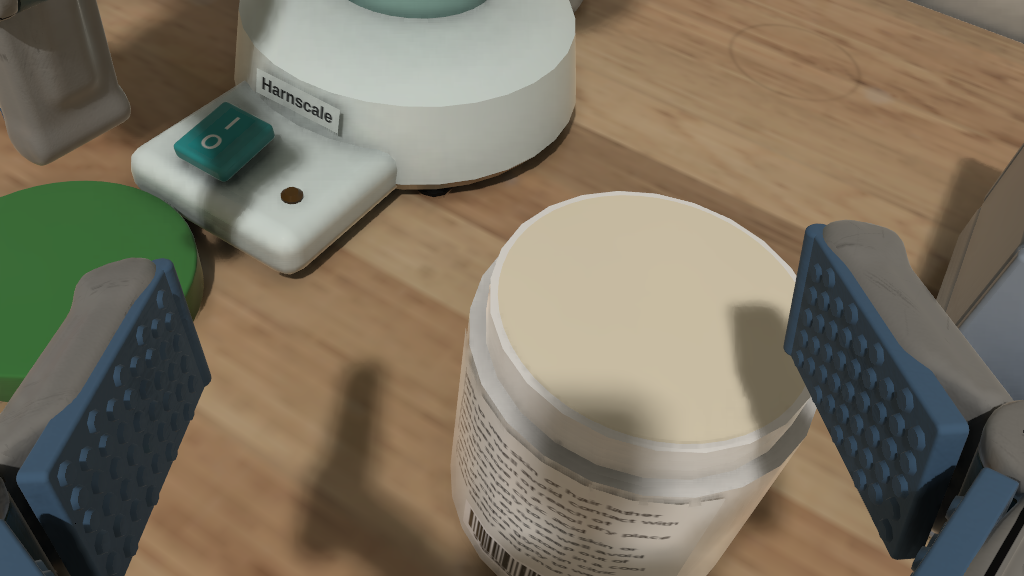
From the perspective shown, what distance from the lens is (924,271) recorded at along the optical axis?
348 mm

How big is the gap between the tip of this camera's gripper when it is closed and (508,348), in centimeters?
5.2

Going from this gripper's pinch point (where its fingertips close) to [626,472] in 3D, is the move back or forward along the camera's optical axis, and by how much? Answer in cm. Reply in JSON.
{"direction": "forward", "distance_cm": 4.6}

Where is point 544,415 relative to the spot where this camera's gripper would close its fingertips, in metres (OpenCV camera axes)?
(0.010, 0.026, 0.047)

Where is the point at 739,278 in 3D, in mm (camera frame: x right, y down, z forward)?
(56, -2, 209)

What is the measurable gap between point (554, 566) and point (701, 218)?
0.321 feet

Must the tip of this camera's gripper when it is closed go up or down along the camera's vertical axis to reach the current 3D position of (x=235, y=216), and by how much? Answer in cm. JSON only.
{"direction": "up", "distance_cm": 2.7}

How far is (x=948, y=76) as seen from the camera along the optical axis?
45.1 cm

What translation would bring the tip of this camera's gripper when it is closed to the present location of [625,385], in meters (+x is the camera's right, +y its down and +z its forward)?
(0.028, 0.019, 0.047)

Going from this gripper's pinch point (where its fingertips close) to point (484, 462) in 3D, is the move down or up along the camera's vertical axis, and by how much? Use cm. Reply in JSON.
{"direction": "down", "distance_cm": 4.1}

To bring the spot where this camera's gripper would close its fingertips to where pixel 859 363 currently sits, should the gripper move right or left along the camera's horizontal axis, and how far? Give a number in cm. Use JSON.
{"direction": "right", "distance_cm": 5.0}

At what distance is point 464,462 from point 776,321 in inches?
3.51

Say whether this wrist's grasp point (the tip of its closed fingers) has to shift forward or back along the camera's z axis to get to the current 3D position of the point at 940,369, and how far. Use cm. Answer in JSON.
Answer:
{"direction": "back", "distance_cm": 3.6}

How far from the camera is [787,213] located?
14.28 inches

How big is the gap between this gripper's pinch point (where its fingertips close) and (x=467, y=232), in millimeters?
199

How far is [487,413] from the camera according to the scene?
7.71 inches

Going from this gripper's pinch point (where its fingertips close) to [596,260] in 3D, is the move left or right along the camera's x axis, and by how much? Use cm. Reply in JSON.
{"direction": "right", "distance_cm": 2.4}

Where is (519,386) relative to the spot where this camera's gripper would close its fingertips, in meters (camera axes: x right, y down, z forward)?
(0.005, 0.020, 0.050)

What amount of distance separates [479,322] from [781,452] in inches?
3.01

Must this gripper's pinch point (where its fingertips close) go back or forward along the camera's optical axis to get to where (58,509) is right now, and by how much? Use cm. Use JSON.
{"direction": "back", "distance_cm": 4.0}
